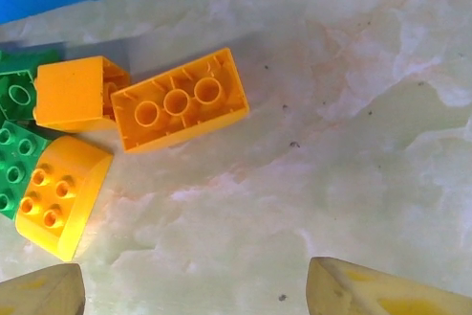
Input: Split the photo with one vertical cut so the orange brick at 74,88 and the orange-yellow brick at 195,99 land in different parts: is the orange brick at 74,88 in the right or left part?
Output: left
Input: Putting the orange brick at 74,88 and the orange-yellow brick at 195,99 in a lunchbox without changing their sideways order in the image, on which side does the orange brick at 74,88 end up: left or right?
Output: left
